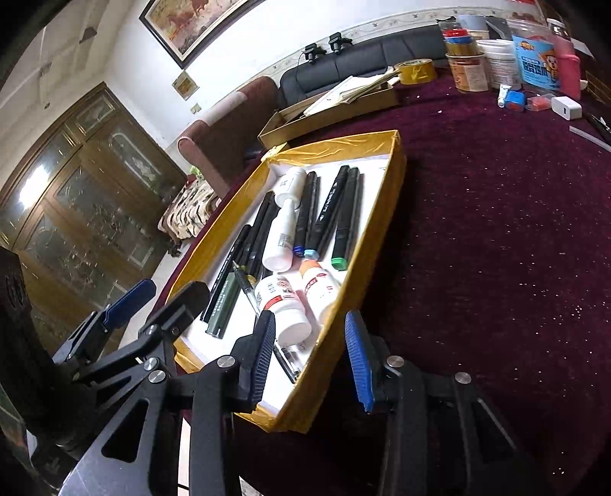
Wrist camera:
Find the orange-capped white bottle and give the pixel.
[319, 284]
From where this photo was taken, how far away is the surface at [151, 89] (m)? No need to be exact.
1.72m
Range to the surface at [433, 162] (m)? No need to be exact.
0.23m
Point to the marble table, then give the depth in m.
not found
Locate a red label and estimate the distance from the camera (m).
[273, 301], 0.17m
